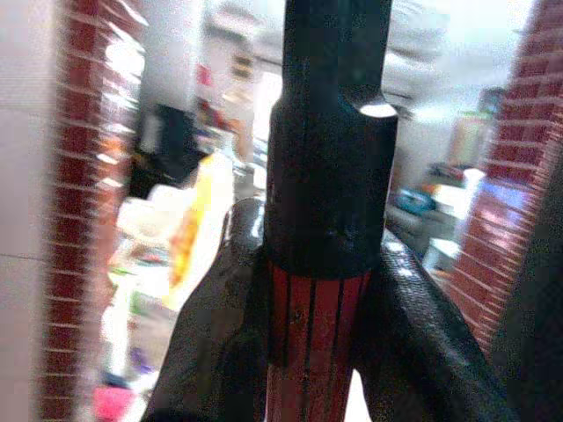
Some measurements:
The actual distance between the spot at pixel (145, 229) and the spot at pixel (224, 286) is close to 1350mm.
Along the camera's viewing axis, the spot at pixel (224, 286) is 62mm out.
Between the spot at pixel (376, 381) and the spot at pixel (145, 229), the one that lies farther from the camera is the spot at pixel (145, 229).
